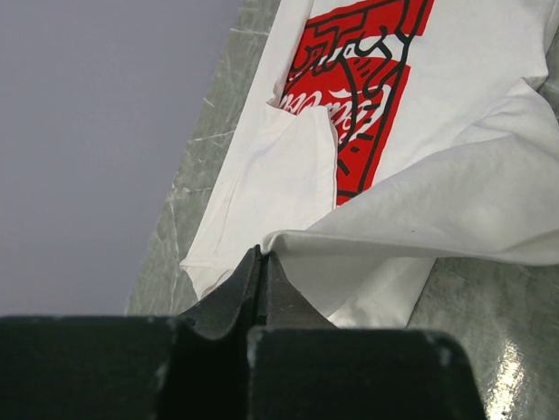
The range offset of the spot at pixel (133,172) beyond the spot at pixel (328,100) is 22.8 cm.
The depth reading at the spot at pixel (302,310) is 8.4 cm.
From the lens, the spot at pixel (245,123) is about 54.6 cm away.
